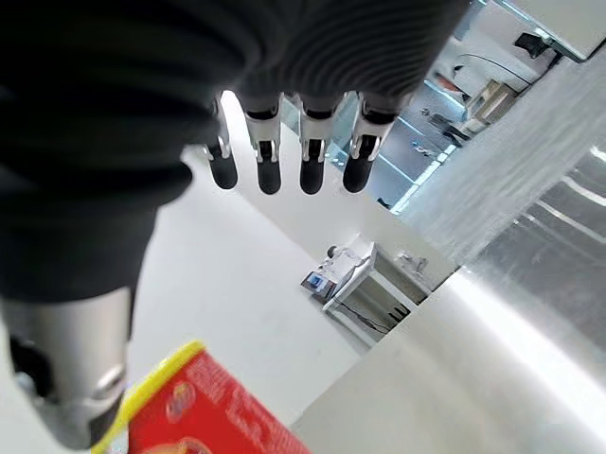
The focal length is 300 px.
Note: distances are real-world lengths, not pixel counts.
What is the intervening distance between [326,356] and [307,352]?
0.092 meters

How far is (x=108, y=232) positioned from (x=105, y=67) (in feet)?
0.087

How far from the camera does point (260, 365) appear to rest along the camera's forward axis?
3.339 feet

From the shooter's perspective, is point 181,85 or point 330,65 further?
point 330,65

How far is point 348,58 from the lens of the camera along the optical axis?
70 millimetres

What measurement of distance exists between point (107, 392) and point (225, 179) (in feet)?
0.456

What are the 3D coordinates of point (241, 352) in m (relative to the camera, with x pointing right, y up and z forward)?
(-0.160, -0.379, 1.021)

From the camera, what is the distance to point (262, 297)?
127.7 centimetres

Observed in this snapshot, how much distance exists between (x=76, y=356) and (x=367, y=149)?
0.148 metres

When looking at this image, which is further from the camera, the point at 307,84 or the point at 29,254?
the point at 307,84

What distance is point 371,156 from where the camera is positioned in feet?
0.539

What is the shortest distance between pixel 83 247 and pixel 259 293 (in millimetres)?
1258

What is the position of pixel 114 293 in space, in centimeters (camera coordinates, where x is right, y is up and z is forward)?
(-3.6, -1.1, 6.1)

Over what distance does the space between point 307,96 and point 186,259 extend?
1.181 m

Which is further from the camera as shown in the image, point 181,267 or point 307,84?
point 181,267

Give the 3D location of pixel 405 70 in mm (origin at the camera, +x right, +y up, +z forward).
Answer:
(29, 43, 75)

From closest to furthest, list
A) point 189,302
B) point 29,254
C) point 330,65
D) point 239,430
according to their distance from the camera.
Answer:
point 29,254
point 330,65
point 239,430
point 189,302

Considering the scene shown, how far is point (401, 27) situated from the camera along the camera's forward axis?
6.2cm

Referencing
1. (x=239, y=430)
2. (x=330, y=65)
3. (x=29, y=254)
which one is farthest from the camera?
(x=239, y=430)

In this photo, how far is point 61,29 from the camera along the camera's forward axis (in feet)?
0.132

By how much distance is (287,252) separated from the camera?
1.654m

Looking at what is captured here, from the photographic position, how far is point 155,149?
0.054 m

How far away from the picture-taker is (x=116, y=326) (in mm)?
65
